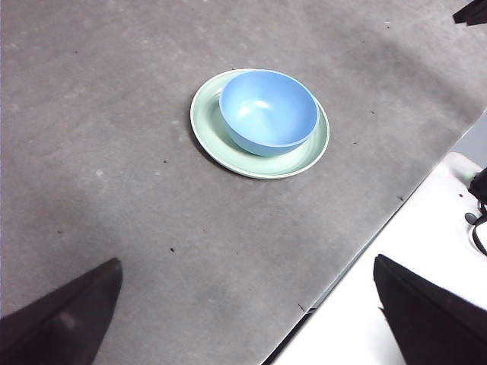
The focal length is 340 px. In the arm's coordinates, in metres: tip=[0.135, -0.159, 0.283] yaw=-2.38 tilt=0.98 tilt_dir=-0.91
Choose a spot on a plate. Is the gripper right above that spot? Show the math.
Plate: pixel (304, 160)
Where the gripper would land: below the picture
Offset right in the picture ≈ 0.115 m
Offset up in the picture ≈ 0.263 m
Picture right, in the arm's axes = (cos(yaw), sin(yaw)) = (cos(-2.38), sin(-2.38)) = (-0.724, -0.690)
Picture up, in the arm's axes = (-sin(yaw), cos(yaw)) = (0.690, -0.724)
Move = offset right × picture right + offset up × picture up = 0.115 × (-0.724, -0.690) + 0.263 × (0.690, -0.724) = (0.098, -0.270) m
Goal = tip + move = (0.135, -0.159) + (0.098, -0.270) = (0.233, -0.429) m
Length of the move = √(0.098² + (-0.270)²) = 0.287 m
Lined up (within 0.02 m)? 0.287 ≥ 0.02, so no
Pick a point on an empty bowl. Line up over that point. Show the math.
Empty bowl: pixel (268, 112)
Where the gripper would land: below the picture
Offset right in the picture ≈ 0.062 m
Offset up in the picture ≈ 0.336 m
Picture right, in the arm's axes = (cos(yaw), sin(yaw)) = (cos(-2.38), sin(-2.38)) = (-0.724, -0.690)
Picture up, in the arm's axes = (-sin(yaw), cos(yaw)) = (0.690, -0.724)
Move = offset right × picture right + offset up × picture up = 0.062 × (-0.724, -0.690) + 0.336 × (0.690, -0.724) = (0.187, -0.286) m
Goal = tip + move = (0.135, -0.159) + (0.187, -0.286) = (0.322, -0.445) m
Length of the move = √(0.187² + (-0.286)²) = 0.342 m
Lined up before the move (within 0.02 m)? 0.342 ≥ 0.02, so no
